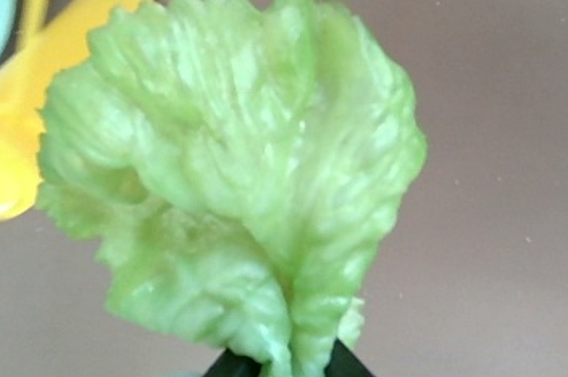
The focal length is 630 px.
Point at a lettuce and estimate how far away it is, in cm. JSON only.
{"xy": [238, 144], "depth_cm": 12.3}
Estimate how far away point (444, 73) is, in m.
0.360
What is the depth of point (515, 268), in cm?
44.0
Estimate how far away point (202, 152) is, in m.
0.124
